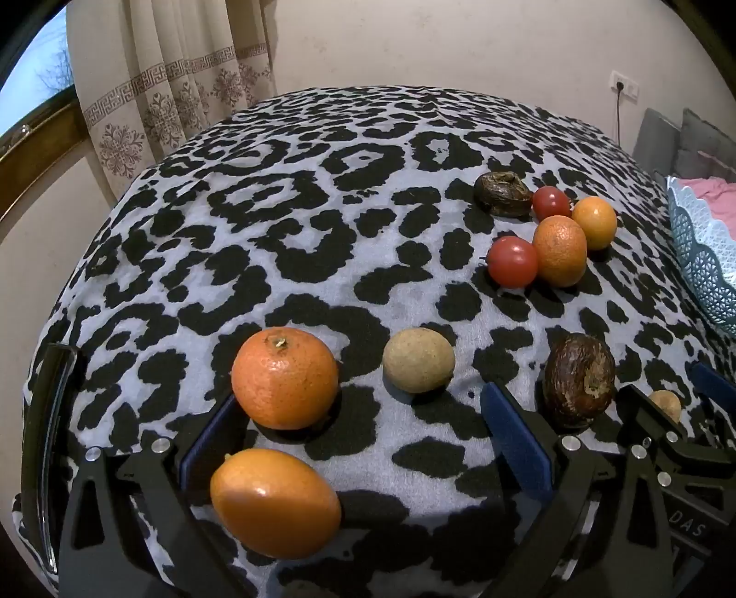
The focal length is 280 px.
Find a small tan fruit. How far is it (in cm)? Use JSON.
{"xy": [418, 359], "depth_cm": 9.8}
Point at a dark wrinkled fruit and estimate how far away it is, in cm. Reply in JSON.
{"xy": [578, 379], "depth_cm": 8.6}
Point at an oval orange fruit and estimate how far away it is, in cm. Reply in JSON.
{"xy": [275, 501], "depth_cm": 6.0}
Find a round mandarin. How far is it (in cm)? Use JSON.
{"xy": [284, 376], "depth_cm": 8.5}
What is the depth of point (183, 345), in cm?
12.3
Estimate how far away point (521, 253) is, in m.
0.12
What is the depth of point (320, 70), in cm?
85.0
